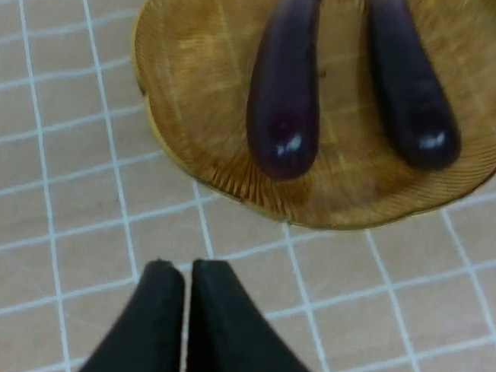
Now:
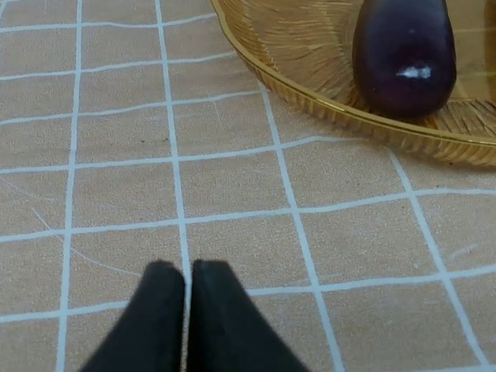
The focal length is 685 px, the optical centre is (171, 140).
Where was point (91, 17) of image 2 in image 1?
[40, 67]
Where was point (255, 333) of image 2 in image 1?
on the gripper
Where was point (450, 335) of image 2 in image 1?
[309, 354]
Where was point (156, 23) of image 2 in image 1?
[94, 67]
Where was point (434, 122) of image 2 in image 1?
[310, 168]
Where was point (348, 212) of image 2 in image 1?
[248, 259]
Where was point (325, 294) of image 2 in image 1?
hidden
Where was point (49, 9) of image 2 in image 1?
[1, 57]
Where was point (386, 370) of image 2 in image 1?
out of view
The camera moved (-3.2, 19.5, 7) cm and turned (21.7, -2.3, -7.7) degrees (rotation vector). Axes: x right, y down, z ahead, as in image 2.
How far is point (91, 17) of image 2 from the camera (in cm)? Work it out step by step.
In image 1: (40, 67)
Lens distortion: small
With the camera's turn undone = (40, 67) rotated by (-21.7, 2.3, 7.7) degrees = (59, 314)
Shift in y = 314 - 17 = 297 px
Pixels from centre = 314 - 140 = 174 px
Depth = (focal length * move down - pixels from centre * move ahead) / shift = (685 * 19.5 - 174 * 7) / 297 = (13357.5 - 1218) / 297 = 12139.5 / 297 = 40.9 cm
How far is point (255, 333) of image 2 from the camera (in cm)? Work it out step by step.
In image 1: it moves with the camera, so can't triangulate
Depth by eye ≈ 9.0 cm
